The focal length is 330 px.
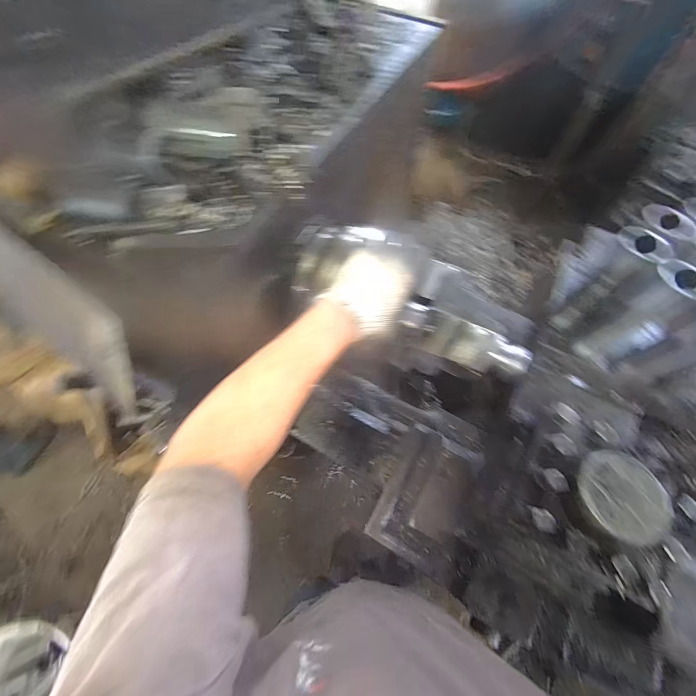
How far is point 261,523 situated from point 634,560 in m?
1.221

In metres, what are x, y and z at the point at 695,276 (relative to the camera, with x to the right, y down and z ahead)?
(0.438, -0.090, 0.411)

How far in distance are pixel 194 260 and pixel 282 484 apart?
3.828ft

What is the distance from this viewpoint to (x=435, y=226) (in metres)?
1.223

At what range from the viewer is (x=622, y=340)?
534 millimetres

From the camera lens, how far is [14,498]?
1302 mm

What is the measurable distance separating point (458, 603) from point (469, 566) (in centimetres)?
5.1

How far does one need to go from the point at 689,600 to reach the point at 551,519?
249 millimetres

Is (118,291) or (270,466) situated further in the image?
(270,466)

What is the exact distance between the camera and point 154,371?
16.75 inches

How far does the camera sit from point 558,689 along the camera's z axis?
42.4cm

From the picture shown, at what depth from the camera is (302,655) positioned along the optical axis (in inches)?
9.70

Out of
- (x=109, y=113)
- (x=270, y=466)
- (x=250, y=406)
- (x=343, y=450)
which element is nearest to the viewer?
(x=250, y=406)

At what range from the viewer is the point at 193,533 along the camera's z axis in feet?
0.776

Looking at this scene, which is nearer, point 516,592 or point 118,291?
point 118,291

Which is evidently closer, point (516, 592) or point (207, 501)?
point (207, 501)

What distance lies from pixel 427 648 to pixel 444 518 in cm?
23.5

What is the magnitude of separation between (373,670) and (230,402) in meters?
0.244

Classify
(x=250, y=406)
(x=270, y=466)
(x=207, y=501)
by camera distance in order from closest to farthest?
(x=207, y=501), (x=250, y=406), (x=270, y=466)

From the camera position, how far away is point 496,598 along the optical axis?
18.20 inches

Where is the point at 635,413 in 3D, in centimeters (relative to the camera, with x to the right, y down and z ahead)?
(48.3, 11.0, 54.9)

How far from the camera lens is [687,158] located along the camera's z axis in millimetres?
1482

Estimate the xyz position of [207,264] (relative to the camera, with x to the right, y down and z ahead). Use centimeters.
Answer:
(-16.8, -10.0, 39.1)
